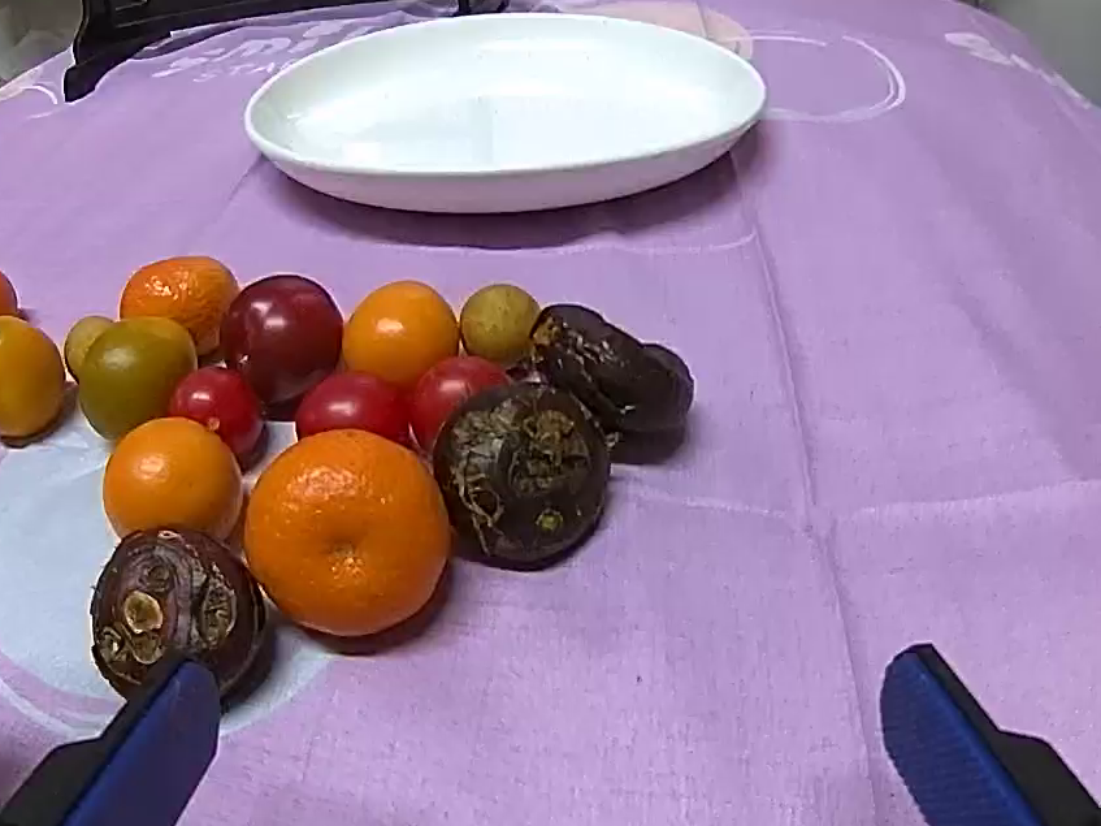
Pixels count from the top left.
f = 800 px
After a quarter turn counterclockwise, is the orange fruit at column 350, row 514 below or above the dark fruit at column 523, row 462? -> below
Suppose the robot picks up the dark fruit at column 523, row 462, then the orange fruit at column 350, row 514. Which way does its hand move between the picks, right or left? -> left
